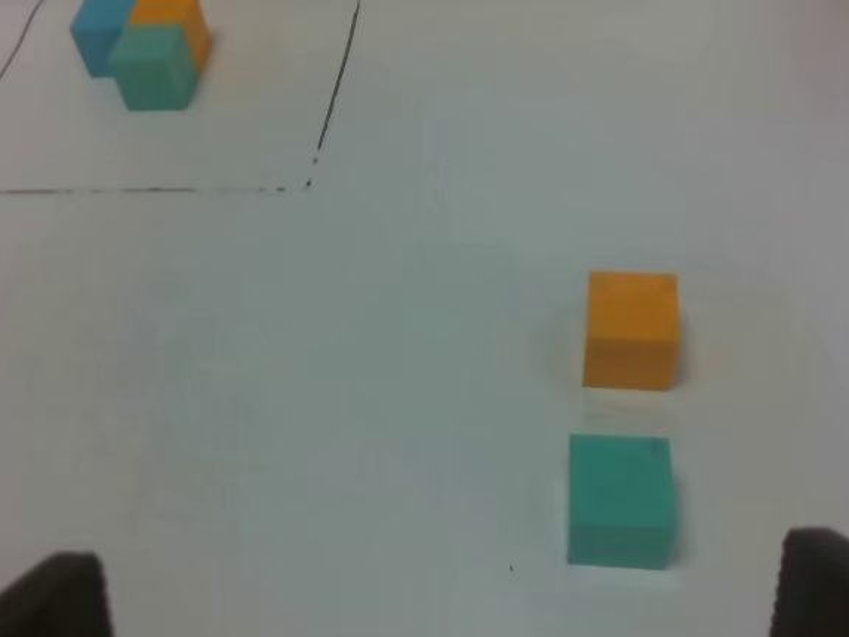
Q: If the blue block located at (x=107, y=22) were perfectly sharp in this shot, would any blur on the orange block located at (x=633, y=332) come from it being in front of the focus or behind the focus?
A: in front of the focus
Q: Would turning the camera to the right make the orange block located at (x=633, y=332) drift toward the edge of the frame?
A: no
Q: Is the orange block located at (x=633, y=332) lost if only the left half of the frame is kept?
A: yes
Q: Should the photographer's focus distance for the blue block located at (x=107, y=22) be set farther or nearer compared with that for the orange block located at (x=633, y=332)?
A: farther
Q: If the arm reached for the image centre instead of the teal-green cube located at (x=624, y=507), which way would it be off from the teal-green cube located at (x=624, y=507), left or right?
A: left
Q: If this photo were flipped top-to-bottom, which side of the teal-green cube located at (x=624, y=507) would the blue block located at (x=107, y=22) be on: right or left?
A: left
